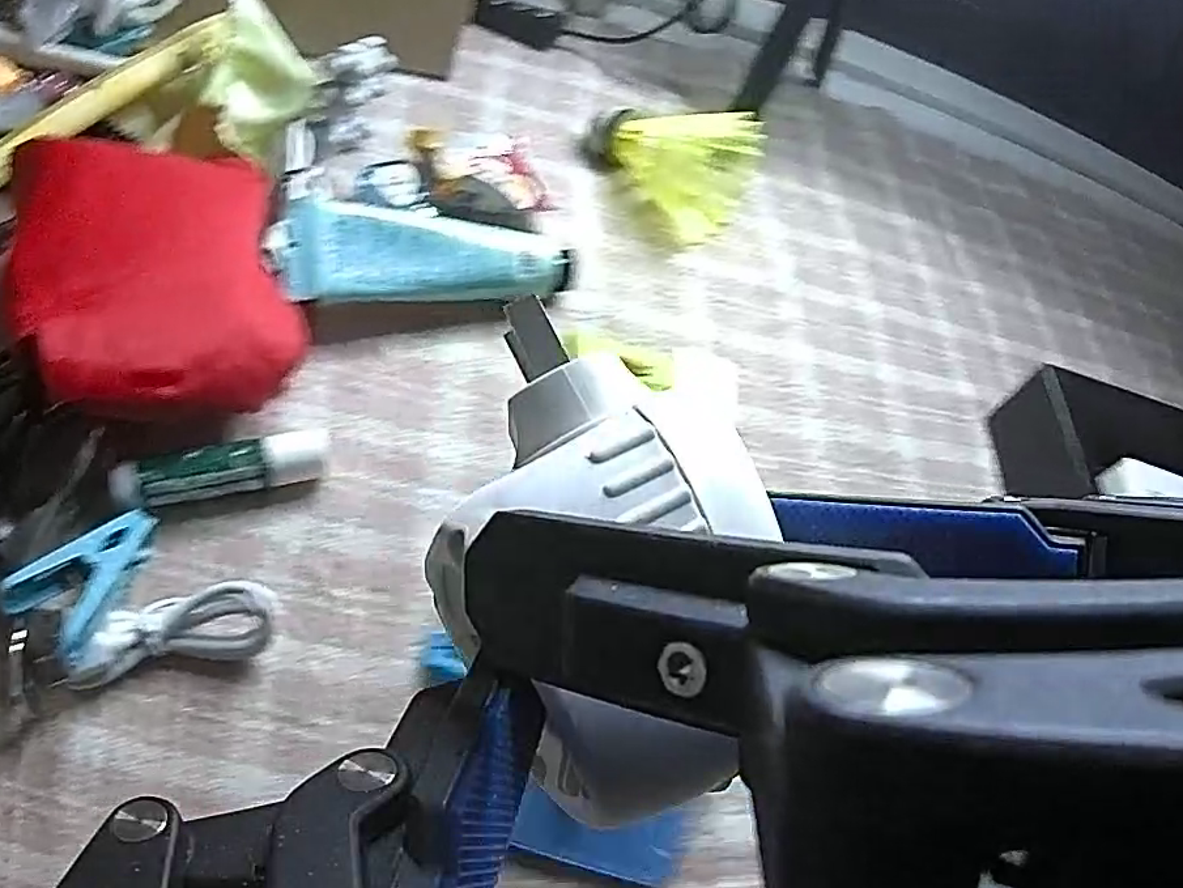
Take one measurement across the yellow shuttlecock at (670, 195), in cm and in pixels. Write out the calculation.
Real size: about 6.3 cm
Endpoints: (669, 246), (673, 112)
Apparent size = sqrt((673 - 669)^2 + (246 - 112)^2) = 134 px
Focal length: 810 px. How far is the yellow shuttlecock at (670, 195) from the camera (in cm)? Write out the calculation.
Depth = focal length * real size / apparent size = 810 * 6.3 / 134 = 38.1 cm
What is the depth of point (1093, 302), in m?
0.513
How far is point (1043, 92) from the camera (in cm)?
60.7
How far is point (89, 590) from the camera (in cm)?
16.5
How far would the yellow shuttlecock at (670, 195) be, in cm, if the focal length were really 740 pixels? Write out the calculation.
Depth = focal length * real size / apparent size = 740 * 6.3 / 134 = 34.8 cm
